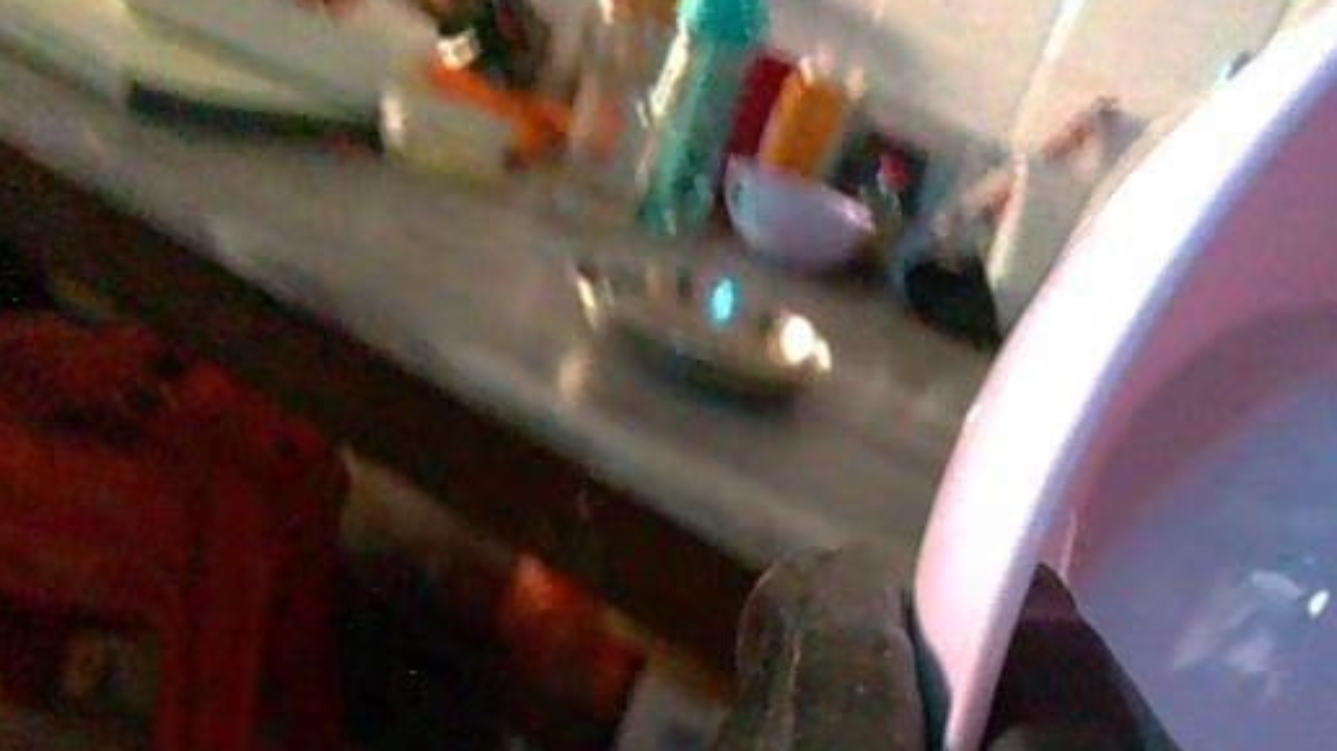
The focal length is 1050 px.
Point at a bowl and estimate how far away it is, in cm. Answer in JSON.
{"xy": [804, 224], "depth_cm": 90.4}
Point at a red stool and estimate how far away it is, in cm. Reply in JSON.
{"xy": [146, 495], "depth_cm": 80.3}
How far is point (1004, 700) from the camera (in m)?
0.067
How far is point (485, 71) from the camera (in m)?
1.029
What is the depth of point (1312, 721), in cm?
13.8
